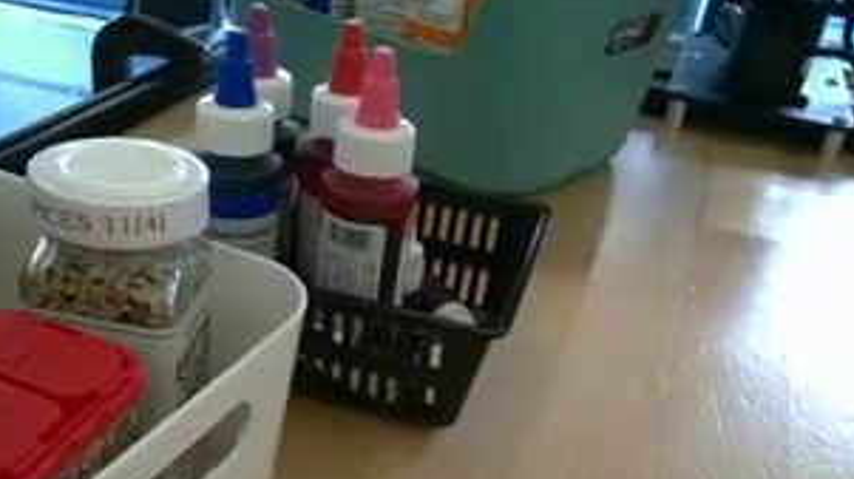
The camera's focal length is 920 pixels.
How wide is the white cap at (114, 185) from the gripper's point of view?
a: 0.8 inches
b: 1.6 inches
b
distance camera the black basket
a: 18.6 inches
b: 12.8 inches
b
